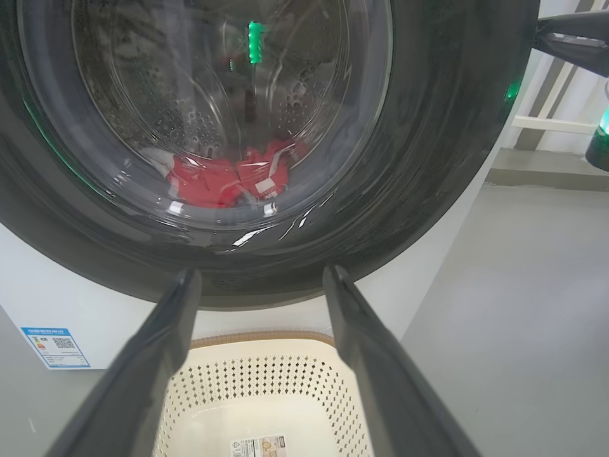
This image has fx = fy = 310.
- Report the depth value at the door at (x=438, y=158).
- Around 28.2 cm
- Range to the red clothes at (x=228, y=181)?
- Around 36.7 cm
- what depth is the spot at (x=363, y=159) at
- Around 30.3 cm
